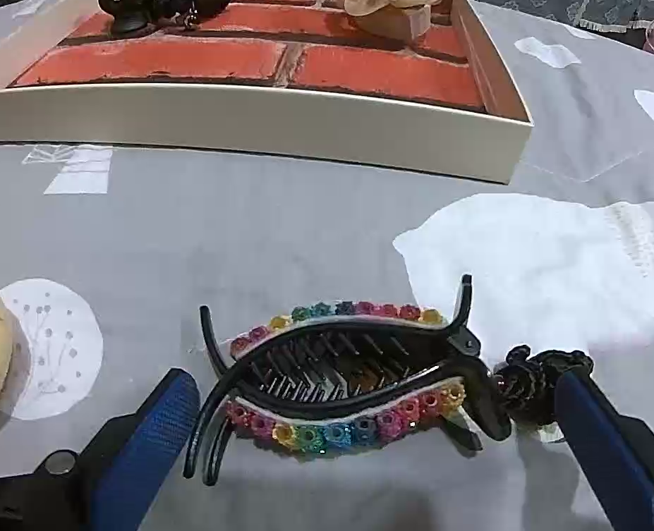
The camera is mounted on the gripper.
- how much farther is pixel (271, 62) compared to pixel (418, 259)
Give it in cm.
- About 9.0 cm.
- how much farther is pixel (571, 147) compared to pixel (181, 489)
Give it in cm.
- About 11.1 cm.
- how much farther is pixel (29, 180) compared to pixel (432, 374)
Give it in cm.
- About 7.5 cm.
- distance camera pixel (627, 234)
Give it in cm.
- About 17.2 cm.
